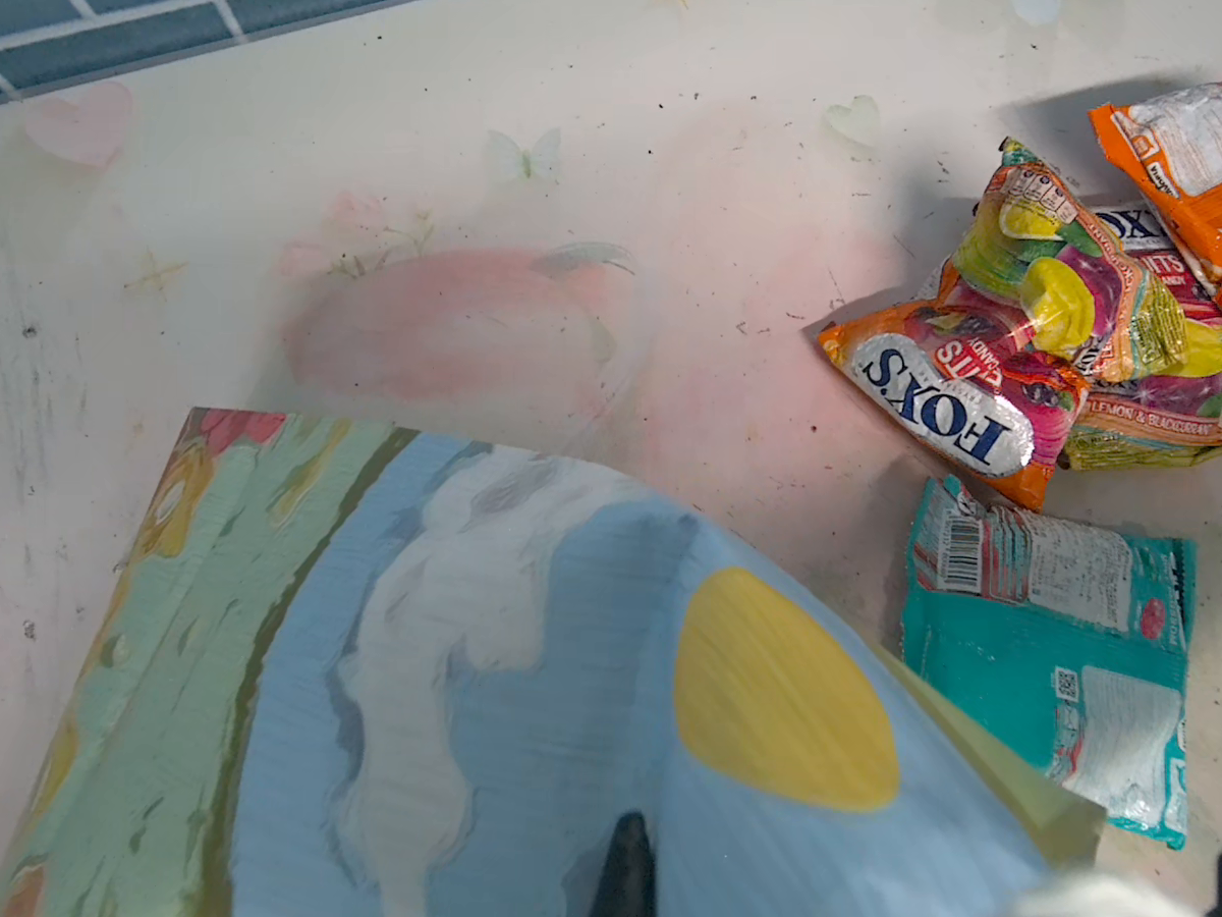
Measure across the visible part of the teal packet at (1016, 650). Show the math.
Physical span: about 13.4 cm
Edges: (903, 620), (1184, 695)
Span in the image = sqrt((1184 - 903)^2 + (695 - 620)^2) = 291 px
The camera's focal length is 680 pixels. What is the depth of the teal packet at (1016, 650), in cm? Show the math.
Depth = focal length * physical span / span in the image = 680 * 13.4 / 291 = 31.3 cm
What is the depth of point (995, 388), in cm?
31.7
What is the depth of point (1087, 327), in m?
0.31
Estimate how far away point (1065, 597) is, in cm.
30.7
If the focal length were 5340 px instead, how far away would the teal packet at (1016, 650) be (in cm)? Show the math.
Depth = focal length * physical span / span in the image = 5340 * 13.4 / 291 = 245.9 cm
